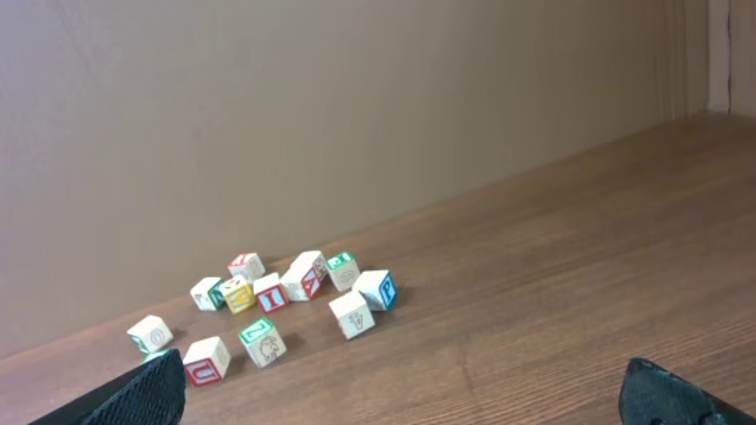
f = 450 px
Distance of the green-and-white cube near column 341, row 264 from the lens? Tell me briefly.
0.503 m, roughly.
Distance of the baseball cube near column 260, row 337 from the lens? Tell me briefly.
0.427 m, roughly.
Does the width of the baseball cube near column 260, row 337 exceed 0.05 m? Write 1 for yes and 0 for no.
0
From the green-and-white cube near column 341, row 264, how far is the baseball cube near column 260, row 337? Tell me briefly.
roughly 0.119 m
